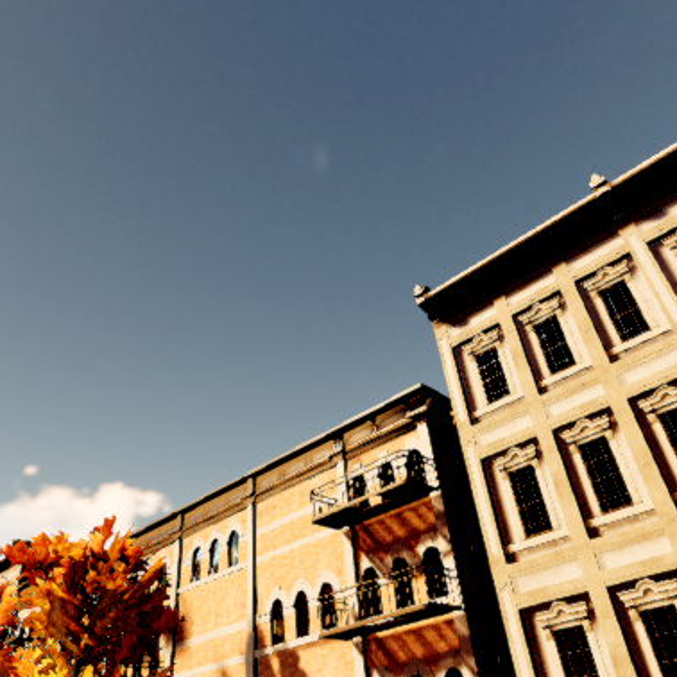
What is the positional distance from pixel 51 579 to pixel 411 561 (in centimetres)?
906

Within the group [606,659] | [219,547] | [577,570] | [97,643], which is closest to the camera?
[606,659]

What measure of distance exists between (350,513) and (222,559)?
6438 mm

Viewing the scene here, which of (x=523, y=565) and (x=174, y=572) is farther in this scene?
(x=174, y=572)

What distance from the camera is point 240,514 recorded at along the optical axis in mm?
19484

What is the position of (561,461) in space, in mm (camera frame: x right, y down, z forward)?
(4457, 2427, 11450)

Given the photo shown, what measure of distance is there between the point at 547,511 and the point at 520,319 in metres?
4.32

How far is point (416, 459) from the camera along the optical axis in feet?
46.6

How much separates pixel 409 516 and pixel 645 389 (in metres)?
6.69

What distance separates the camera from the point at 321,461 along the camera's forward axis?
1749cm

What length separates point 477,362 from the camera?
550 inches

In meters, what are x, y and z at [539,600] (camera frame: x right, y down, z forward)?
(3.76, 4.86, 10.84)

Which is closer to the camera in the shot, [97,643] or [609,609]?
[609,609]

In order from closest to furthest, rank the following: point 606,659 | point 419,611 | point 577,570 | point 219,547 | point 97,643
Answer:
point 606,659, point 577,570, point 419,611, point 97,643, point 219,547

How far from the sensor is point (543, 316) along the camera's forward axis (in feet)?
43.0

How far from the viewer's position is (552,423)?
467 inches

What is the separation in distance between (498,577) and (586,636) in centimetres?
181

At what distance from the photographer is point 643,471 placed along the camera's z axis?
33.9ft

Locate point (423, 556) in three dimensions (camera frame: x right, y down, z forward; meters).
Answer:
(2.08, 5.25, 14.14)

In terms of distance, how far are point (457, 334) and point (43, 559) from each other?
12.9 m

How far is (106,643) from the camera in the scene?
15.3 meters

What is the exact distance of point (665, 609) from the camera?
9563mm

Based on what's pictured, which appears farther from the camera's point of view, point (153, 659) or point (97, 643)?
point (153, 659)
